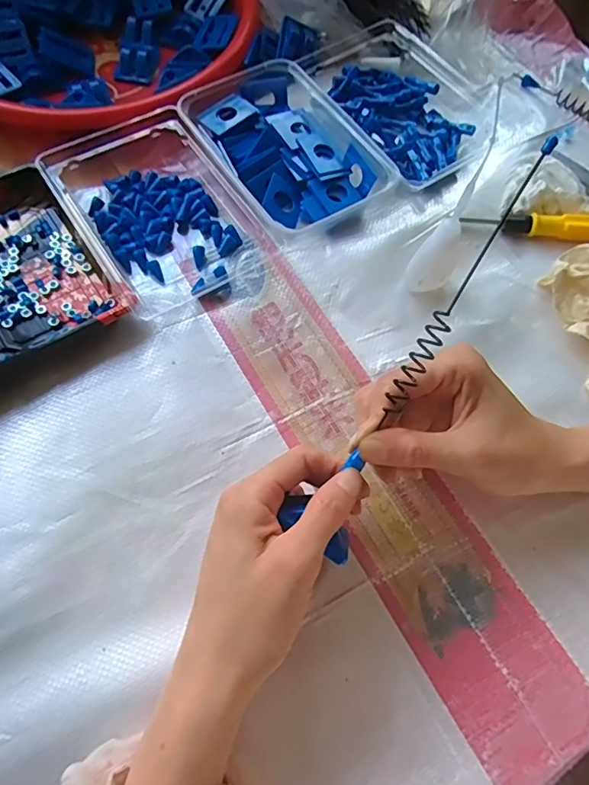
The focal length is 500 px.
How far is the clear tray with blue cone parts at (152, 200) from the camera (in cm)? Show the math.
Opposite edges: (122, 124), (233, 298)
True span ≈ 15.9 cm
Span in the image = √((233 − 122)² + (298 − 124)²) = 206 px
Distance = focal length × true span / span in the image = 500 × 15.9 / 206 = 38.6 cm
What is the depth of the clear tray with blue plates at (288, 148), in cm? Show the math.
Opposite edges: (219, 82), (342, 223)
True span ≈ 15.2 cm
Span in the image = √((342 − 219)² + (223 − 82)²) = 187 px
Distance = focal length × true span / span in the image = 500 × 15.2 / 187 = 40.6 cm
